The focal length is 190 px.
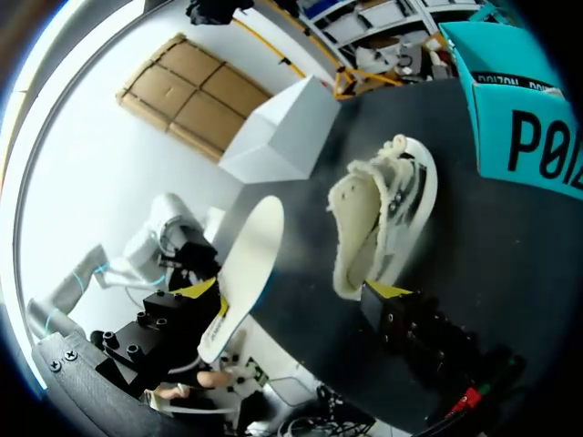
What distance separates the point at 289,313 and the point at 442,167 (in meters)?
0.370

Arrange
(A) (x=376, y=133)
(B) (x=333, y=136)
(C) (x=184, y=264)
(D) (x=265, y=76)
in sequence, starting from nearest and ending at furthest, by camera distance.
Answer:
(C) (x=184, y=264) < (A) (x=376, y=133) < (B) (x=333, y=136) < (D) (x=265, y=76)

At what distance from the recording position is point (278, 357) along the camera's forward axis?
3.623ft

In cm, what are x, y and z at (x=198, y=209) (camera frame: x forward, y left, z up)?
(143.7, 75.0, 4.4)

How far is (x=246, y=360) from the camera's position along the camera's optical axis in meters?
1.288

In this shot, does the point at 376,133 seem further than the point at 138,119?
No

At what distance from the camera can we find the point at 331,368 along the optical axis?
218 millimetres

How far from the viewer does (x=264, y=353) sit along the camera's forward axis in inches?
47.42

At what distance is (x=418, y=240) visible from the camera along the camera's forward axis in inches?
8.86

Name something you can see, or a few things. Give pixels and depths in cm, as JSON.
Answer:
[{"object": "shoe", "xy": [383, 205], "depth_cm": 17.9}]

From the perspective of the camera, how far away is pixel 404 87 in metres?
0.362

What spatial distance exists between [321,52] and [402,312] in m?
2.497

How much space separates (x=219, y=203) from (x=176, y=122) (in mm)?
763

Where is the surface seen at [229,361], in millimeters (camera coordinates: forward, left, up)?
(1383, 590, -1407)

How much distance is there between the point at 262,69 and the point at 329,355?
1.999m

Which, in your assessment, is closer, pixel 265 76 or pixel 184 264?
pixel 184 264

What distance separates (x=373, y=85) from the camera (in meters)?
1.663

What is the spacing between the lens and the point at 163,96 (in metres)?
1.022
